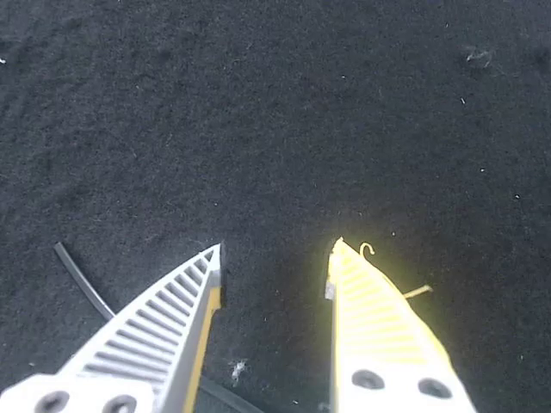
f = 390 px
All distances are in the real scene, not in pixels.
**Question:** Distance between the point at 457,252 and the point at 443,135 please
**Answer:** 68 mm

**Question:** What's the distance from my viewpoint to the point at 319,290?
**Answer:** 183 mm

**Question:** The point at 457,252 is how far from the camera?
**Answer:** 198 mm

**Question:** Give me the range from the camera to the point at 443,135.
**Answer:** 224 mm

